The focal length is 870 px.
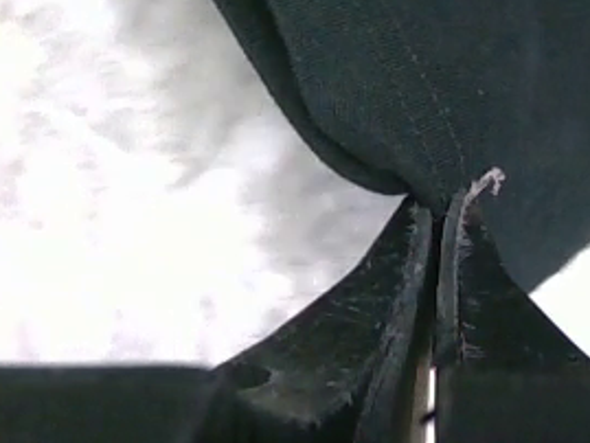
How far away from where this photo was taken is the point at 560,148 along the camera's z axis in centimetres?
23.1

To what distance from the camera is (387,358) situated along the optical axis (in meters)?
0.084

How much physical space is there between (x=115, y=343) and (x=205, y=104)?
0.071m

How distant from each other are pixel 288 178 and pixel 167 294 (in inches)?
1.81

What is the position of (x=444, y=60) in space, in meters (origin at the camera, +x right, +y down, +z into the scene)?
(0.038, -0.041, 0.218)

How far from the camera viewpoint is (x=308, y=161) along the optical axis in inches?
9.42

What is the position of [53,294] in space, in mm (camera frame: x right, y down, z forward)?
(-62, 18, 250)

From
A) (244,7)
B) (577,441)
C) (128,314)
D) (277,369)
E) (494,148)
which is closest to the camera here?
(577,441)

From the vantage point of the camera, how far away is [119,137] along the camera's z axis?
23.6 cm

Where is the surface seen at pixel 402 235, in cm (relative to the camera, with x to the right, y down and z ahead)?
(1.5, 0.2, 12.4)

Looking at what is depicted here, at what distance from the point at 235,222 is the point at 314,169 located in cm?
2.6

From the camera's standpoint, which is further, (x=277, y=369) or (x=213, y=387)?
(x=277, y=369)

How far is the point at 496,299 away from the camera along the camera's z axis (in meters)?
0.098

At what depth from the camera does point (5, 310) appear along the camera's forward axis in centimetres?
25.1

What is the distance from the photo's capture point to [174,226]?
24.5 cm

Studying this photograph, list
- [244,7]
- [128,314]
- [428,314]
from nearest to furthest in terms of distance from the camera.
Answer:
1. [428,314]
2. [244,7]
3. [128,314]

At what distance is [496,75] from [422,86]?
0.081 feet

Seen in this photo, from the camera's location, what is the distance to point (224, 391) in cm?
3.9

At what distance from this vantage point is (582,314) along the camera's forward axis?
257 mm

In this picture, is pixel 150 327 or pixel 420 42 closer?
pixel 420 42

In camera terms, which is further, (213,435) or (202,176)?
(202,176)

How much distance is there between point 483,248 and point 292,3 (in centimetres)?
10.2

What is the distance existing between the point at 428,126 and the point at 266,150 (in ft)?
0.162
